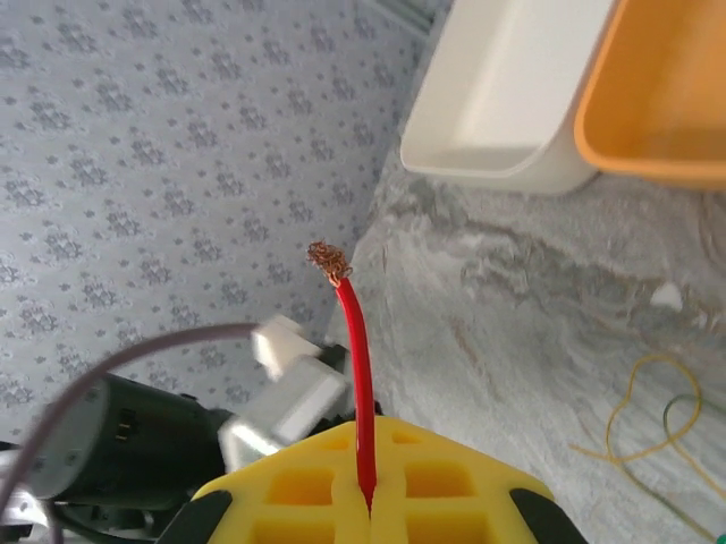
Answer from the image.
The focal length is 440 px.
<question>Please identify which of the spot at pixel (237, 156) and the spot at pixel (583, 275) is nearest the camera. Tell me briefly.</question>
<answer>Pretty sure it's the spot at pixel (583, 275).</answer>
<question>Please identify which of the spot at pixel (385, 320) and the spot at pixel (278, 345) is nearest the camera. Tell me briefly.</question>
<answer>Pretty sure it's the spot at pixel (278, 345).</answer>
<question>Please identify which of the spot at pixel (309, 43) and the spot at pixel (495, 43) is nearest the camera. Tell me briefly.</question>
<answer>Pretty sure it's the spot at pixel (495, 43).</answer>
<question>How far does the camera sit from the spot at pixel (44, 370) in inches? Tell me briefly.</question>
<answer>Depth: 26.0 inches.</answer>
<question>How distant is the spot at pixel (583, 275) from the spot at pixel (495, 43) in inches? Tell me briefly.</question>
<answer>Roughly 13.8 inches in a straight line.</answer>
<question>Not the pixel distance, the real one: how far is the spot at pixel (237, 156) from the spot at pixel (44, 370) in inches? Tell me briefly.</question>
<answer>My estimate is 17.3 inches.</answer>
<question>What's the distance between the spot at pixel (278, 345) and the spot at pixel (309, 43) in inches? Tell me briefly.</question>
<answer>27.8 inches or so.</answer>
